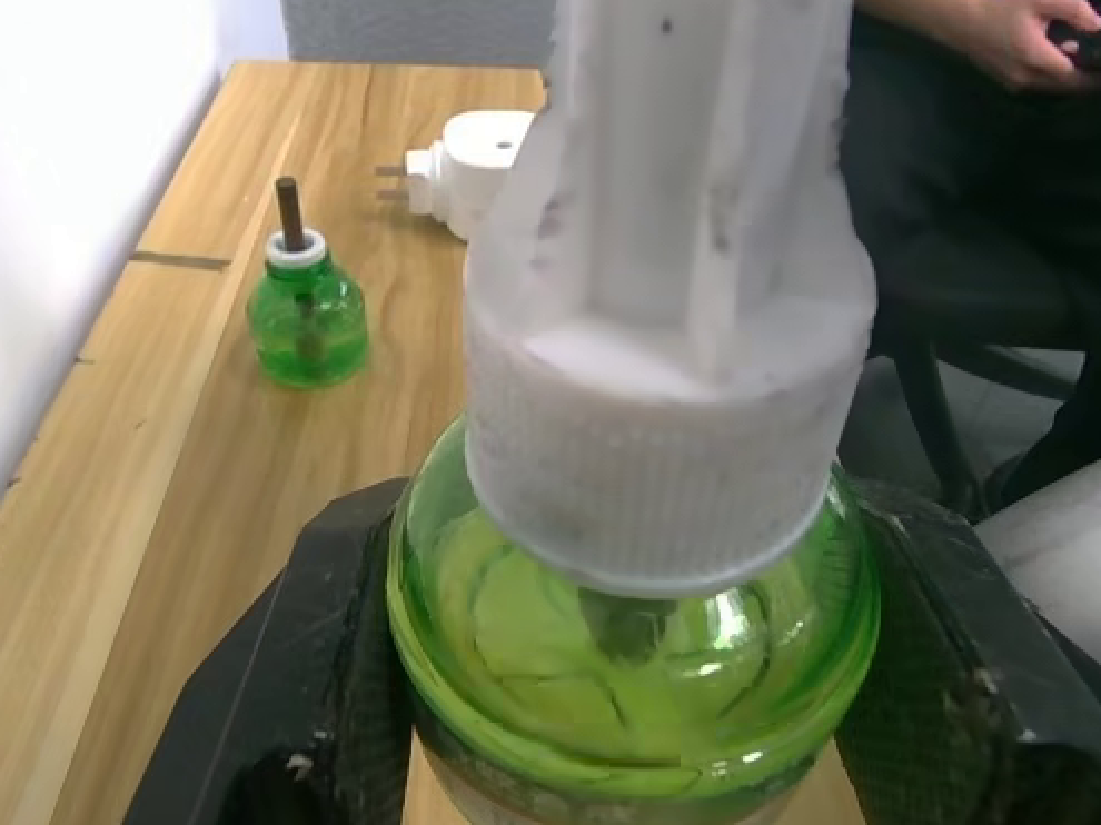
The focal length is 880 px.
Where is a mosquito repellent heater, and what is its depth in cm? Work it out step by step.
Position in the image: (483, 158)
Opposite edges: (429, 217), (486, 109)
Size in the image = √((486 - 429)² + (217 - 109)²) = 122 px
Physical size ≈ 5.4 cm
Distance = focal length · physical size / size in the image = 880 · 5.4 / 122 = 39.0 cm
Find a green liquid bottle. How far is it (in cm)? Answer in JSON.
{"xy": [628, 661], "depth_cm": 6.3}
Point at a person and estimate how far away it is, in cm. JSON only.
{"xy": [1026, 38], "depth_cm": 74.7}
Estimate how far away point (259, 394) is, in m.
0.326
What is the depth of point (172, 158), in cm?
43.8
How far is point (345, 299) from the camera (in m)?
0.322
